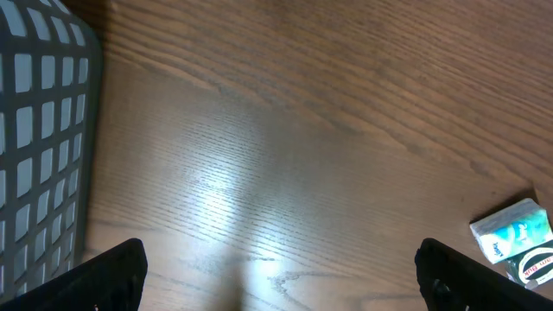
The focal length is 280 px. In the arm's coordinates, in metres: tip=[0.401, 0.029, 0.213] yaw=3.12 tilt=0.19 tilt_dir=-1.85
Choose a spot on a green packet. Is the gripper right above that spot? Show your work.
Green packet: pixel (513, 230)
Spot straight below the gripper: (267, 133)
Offset right in the picture ≈ 0.288 m
Offset up in the picture ≈ -0.107 m
Picture right, in the arm's axes = (cos(yaw), sin(yaw)) = (cos(3.12), sin(3.12)) = (-1.000, 0.022)
Picture up, in the arm's axes = (-sin(yaw), cos(yaw)) = (-0.022, -1.000)
Move = offset right × picture right + offset up × picture up = 0.288 × (-1.000, 0.022) + (-0.107) × (-0.022, -1.000) = (-0.286, 0.113) m
Goal = tip + move = (0.401, 0.029) + (-0.286, 0.113) = (0.115, 0.142) m
Length of the move = √((-0.286)² + 0.113²) = 0.308 m
Lined up (within 0.02 m)? 0.308 ≥ 0.02, so no
